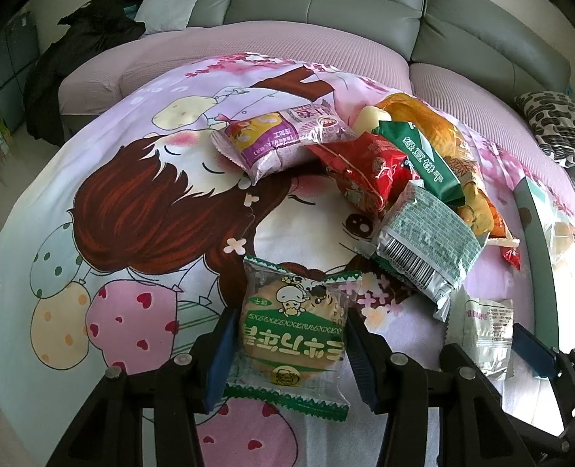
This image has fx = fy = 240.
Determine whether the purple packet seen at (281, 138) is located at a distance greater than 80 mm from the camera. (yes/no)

yes

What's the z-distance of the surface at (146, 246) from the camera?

~133 mm

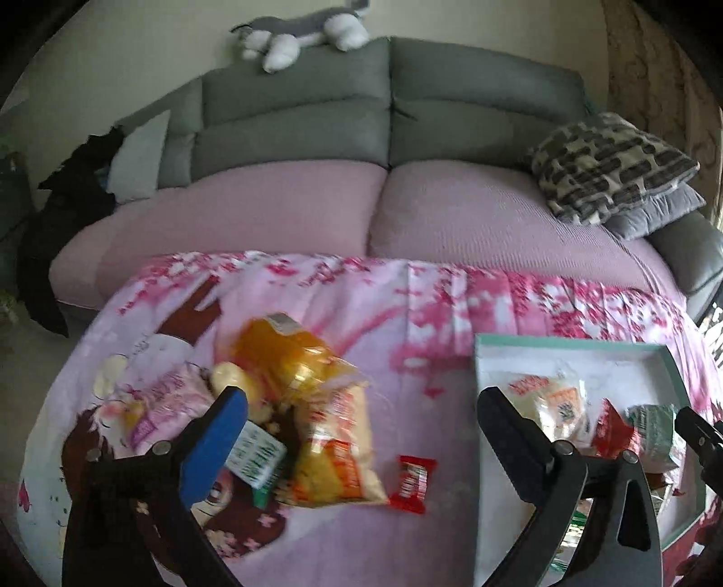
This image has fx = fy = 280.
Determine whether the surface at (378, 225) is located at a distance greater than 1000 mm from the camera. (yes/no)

no

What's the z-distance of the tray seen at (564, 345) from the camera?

~216 mm

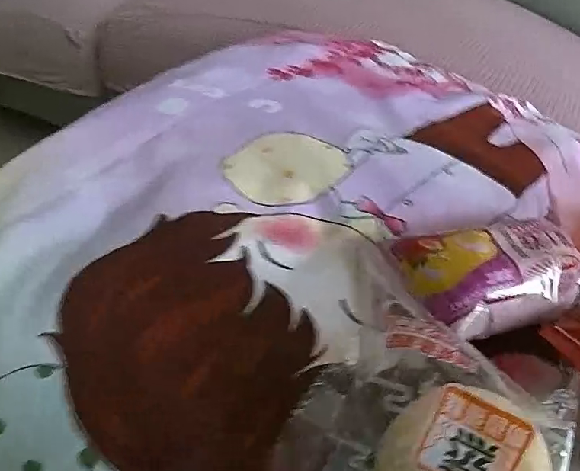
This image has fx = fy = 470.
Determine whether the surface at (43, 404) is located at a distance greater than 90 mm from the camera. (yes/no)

yes

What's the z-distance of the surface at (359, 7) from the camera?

~557 mm

